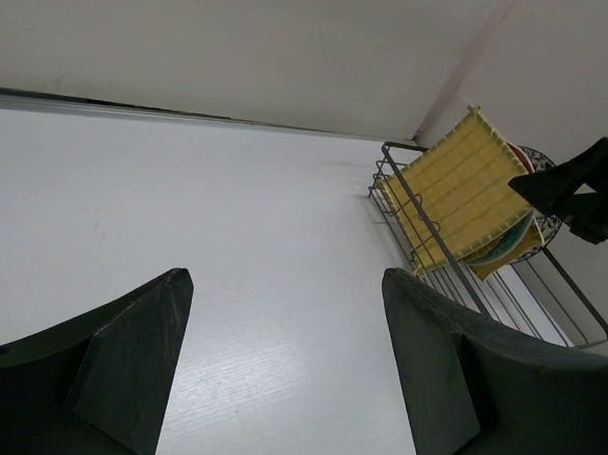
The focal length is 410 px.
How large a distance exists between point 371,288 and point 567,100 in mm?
545

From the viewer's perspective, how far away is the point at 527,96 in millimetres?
839

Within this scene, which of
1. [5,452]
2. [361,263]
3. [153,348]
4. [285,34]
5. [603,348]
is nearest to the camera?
[5,452]

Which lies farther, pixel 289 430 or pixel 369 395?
pixel 369 395

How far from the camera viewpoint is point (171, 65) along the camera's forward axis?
65.4 centimetres

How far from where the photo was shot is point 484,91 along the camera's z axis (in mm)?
919

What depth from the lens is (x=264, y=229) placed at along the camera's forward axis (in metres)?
0.607

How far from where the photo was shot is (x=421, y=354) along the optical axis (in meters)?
0.106

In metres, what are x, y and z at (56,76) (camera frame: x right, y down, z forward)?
(-0.365, -0.223, 0.595)

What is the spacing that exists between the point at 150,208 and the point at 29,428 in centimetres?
51.2

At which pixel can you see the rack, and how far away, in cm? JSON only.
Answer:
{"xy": [581, 313], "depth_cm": 77.3}

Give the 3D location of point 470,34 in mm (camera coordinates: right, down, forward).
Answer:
(359, -415, 876)

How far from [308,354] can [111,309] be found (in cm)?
42.2

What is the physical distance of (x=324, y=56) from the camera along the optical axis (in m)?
0.764

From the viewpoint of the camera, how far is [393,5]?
0.741m

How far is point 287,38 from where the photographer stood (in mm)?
704

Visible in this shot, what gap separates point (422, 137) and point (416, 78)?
0.652ft

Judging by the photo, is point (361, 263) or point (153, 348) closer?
point (153, 348)

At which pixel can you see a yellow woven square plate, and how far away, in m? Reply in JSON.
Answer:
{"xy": [463, 188], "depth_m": 0.645}
